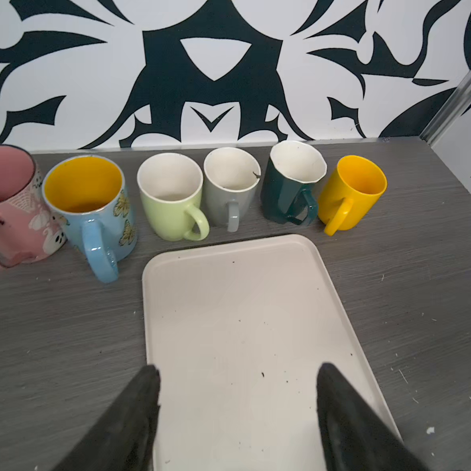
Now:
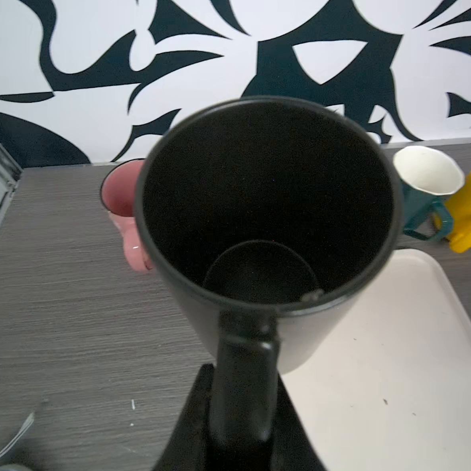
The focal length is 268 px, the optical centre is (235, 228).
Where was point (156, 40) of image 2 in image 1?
[23, 16]
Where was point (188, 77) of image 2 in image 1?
[69, 61]
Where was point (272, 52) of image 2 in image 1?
[159, 43]
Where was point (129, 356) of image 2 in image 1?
out of view
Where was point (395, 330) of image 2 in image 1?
[276, 308]
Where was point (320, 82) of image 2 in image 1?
[213, 78]
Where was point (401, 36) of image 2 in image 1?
[281, 42]
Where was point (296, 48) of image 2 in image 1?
[184, 43]
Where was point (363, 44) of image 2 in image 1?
[248, 45]
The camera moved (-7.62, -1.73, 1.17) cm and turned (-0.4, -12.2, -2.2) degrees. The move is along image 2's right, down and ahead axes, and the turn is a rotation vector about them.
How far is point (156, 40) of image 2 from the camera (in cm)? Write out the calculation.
In image 1: (23, 16)
Lens distortion: small, but non-square pixels can throw off triangulation
Depth by eye ≈ 39.5 cm
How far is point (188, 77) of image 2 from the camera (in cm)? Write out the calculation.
In image 1: (69, 61)
Lens distortion: small, but non-square pixels can throw off triangulation
Depth by eye ≈ 43.9 cm
